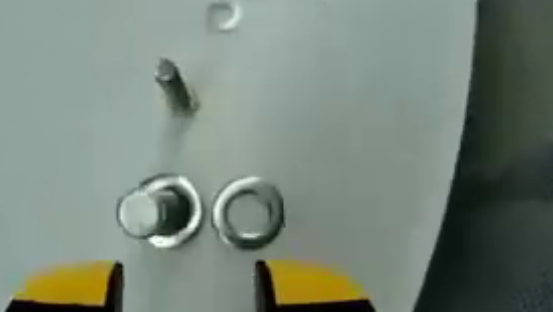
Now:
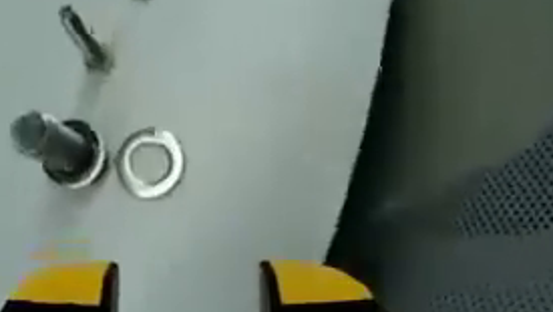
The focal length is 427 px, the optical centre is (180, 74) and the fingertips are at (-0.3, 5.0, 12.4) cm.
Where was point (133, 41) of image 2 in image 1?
[218, 80]
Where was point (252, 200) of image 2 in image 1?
[353, 241]
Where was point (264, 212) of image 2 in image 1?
[365, 251]
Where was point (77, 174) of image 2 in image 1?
[173, 232]
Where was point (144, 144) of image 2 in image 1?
[240, 192]
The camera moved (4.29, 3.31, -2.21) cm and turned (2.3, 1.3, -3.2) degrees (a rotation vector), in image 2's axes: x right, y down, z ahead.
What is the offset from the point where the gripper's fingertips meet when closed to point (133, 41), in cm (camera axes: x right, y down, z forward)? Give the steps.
In image 1: (218, 80)
Lens distortion: small
Without the rotation = (218, 80) rotated by (-2.3, -1.3, 3.2) degrees = (207, 99)
Disparity in x = 207 - 133 = 74 px
Pixels from centre = 207 - 180 = 27 px
Depth = (focal length · move right - pixels from centre · move ahead) / disparity = (427 · 4.29 - 27 · (-2.21)) / 74 = (1831.83 - (-59.67)) / 74 = 1891.5 / 74 = 25.6 cm
Right of the camera = (x - centre x) · depth / focal length = (133 - 180) · 25.6 / 427 = -2.8 cm
Down from the camera = (y - centre y) · depth / focal length = (41 - 74) · 25.6 / 427 = -2.0 cm
Offset = (right, down, depth) - fingertips = (-2.8, -2.0, 25.6) - (-0.3, 5.0, 12.4) = (-2.5, -7.0, 13.2) cm
Between the fingers? no
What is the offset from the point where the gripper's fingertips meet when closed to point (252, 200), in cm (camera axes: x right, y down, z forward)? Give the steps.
In image 1: (353, 241)
Lens distortion: too large to triangulate
Depth by eye ≈ 21.5 cm
Right of the camera ≈ 3.8 cm
Down from the camera ≈ 6.6 cm
Offset = (right, down, depth) - fingertips = (3.8, 6.6, 21.5) - (-0.3, 5.0, 12.4) = (4.1, 1.6, 9.1) cm
Between the fingers? no
